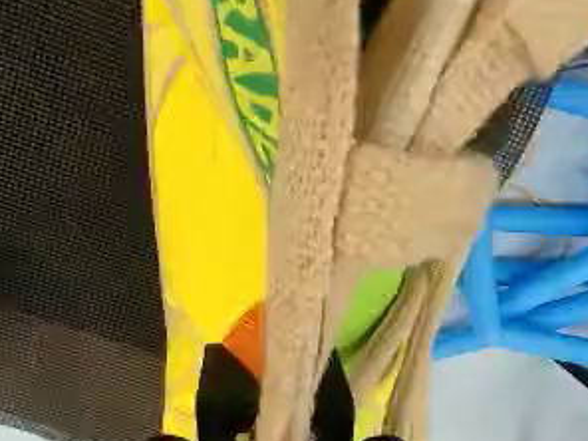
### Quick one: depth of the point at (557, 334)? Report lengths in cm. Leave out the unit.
94.1

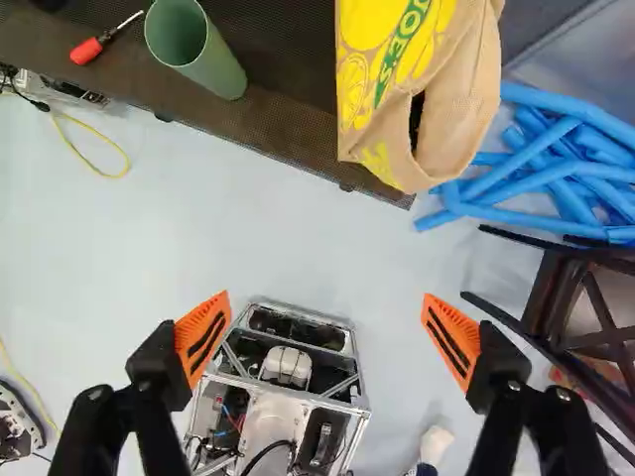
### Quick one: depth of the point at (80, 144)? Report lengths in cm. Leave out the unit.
108.4

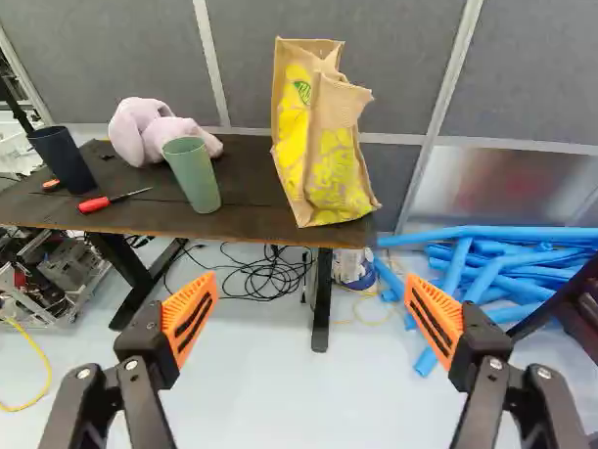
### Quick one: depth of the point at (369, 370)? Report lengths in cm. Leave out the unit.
87.8

